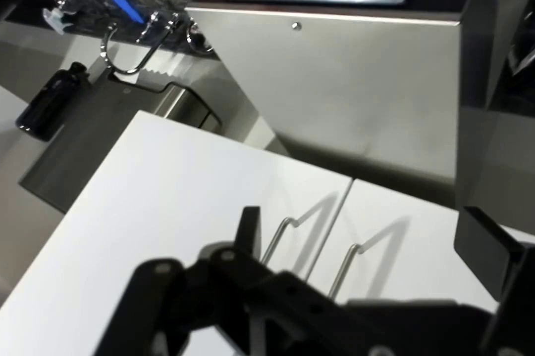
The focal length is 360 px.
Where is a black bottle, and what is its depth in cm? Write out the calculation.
Pixel: (40, 120)
Opposite edges: (29, 134), (84, 66)
Size in the image = √((84 - 29)² + (134 - 66)²) = 87 px
Real size ≈ 31.2 cm
Distance from the camera = focal length · real size / size in the image = 360 · 31.2 / 87 = 129.1 cm
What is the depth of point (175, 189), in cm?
50.7
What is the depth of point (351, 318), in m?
0.079
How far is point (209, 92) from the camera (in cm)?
111.1
